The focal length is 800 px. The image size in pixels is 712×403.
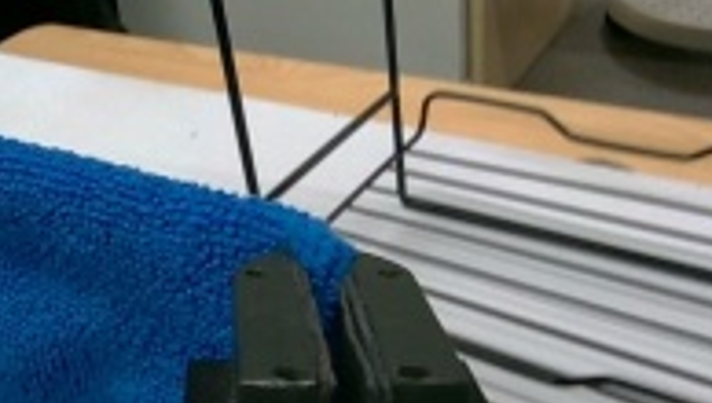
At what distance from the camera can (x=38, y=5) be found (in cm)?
170.6

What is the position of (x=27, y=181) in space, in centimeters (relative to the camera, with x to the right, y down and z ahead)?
(-5.8, -0.4, 13.4)

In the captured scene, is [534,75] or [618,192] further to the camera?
[534,75]

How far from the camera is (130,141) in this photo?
493 millimetres

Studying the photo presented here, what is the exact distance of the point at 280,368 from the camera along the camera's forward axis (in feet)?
0.255

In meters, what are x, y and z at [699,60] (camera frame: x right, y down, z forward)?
(0.725, -0.298, 1.855)

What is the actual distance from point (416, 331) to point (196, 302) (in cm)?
4.4

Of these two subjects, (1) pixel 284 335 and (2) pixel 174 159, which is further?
(2) pixel 174 159

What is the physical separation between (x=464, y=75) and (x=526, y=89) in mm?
232

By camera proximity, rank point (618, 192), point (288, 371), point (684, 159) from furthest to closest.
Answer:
1. point (684, 159)
2. point (618, 192)
3. point (288, 371)

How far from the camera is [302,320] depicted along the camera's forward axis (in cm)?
8.9

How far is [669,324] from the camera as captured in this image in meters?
0.326

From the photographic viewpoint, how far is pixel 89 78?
1.925ft

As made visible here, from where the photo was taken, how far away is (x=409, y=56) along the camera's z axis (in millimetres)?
1704

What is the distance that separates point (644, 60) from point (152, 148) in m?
1.614

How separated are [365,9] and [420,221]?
136.0 centimetres

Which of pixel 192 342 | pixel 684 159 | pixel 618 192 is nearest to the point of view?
pixel 192 342

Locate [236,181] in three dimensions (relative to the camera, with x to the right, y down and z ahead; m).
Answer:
(-0.067, -0.011, 0.442)

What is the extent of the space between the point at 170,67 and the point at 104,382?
0.506m

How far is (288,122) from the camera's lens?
1.616ft

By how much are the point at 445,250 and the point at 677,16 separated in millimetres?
1600

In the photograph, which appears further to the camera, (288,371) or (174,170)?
(174,170)

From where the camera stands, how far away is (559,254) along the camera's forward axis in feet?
1.203
